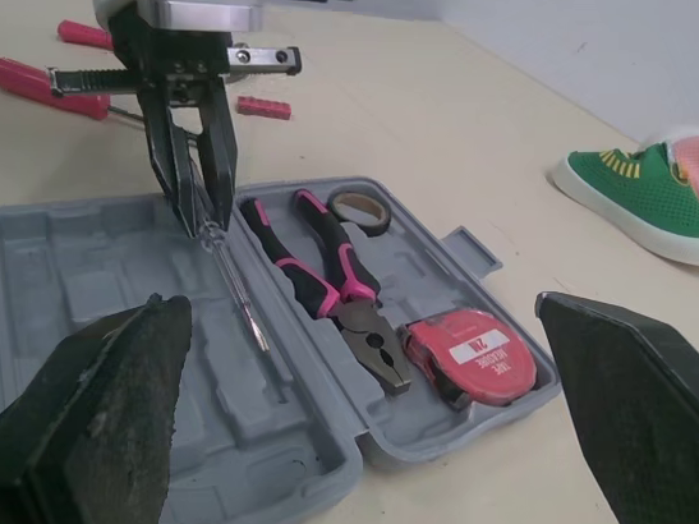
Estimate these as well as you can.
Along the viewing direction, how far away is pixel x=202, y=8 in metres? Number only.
0.179
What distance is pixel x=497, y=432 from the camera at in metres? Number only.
0.242
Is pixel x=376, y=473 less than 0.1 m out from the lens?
no
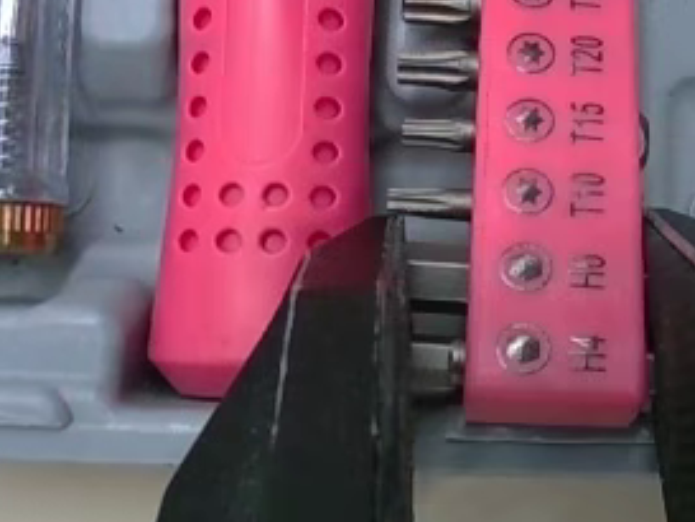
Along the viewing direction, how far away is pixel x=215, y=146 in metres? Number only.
0.102
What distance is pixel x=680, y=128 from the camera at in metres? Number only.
0.107
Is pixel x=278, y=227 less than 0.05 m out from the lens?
no
